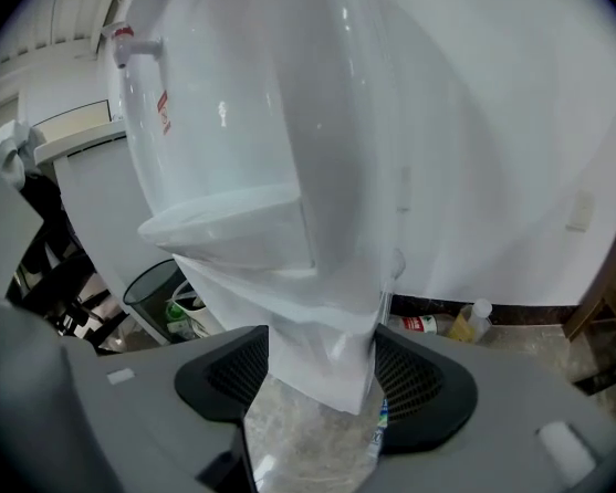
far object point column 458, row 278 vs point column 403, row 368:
point column 458, row 278
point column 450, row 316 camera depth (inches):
13.5
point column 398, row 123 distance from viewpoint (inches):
8.4
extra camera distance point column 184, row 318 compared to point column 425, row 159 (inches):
10.4
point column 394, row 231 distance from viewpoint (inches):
12.4
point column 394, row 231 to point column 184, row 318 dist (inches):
27.3
